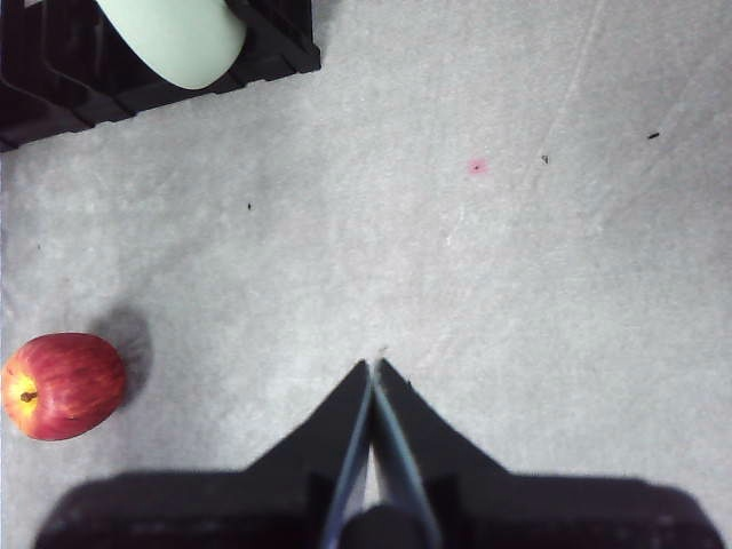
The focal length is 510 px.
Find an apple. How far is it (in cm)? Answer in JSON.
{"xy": [64, 378], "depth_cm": 33.7}
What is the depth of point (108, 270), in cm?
40.9
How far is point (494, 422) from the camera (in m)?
0.29
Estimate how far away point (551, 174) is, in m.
0.28
